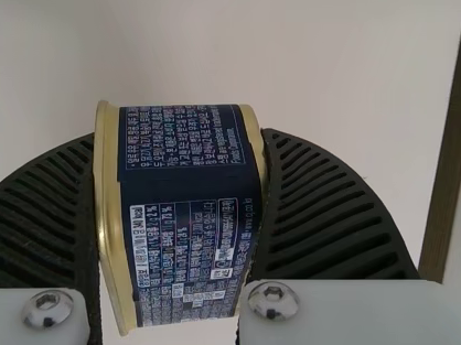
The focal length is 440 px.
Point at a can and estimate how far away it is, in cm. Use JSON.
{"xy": [179, 170], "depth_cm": 10.7}
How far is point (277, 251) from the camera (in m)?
0.082
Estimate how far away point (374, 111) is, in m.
0.273
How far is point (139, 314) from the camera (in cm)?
11.9
